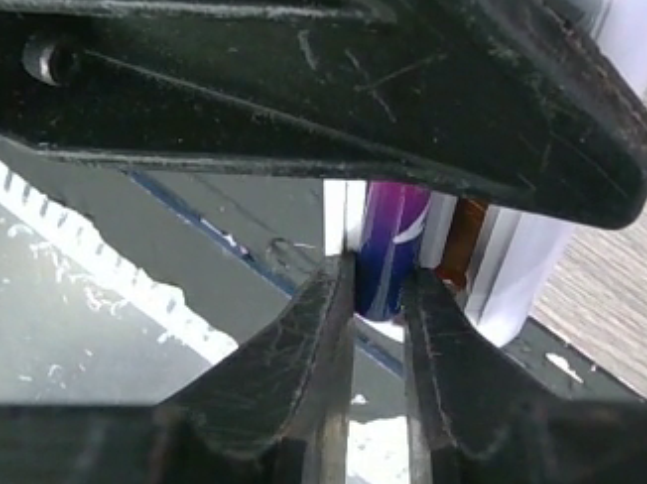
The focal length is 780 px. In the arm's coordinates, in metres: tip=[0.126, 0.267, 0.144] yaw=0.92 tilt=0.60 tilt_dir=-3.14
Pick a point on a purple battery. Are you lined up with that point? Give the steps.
Purple battery: at (395, 207)
Spot straight below the gripper: (377, 275)
Error right in the image: about 0.009 m
Error up in the image: about 0.022 m
Image right, in the arm's axes = (cos(yaw), sin(yaw)) = (cos(0.92), sin(0.92)) = (0.606, 0.796)
Image up, in the arm's axes = (-sin(yaw), cos(yaw)) = (-0.796, 0.606)
Move = error right * image right + error up * image up = 0.009 * (0.606, 0.796) + 0.022 * (-0.796, 0.606) = (-0.012, 0.020) m
New position = tip + move = (0.126, 0.267) + (-0.012, 0.020) = (0.114, 0.287) m
Length of the move = sqrt((-0.012)^2 + 0.020^2) = 0.023 m
Lined up (within 0.02 m)? 0.023 >= 0.02, so no
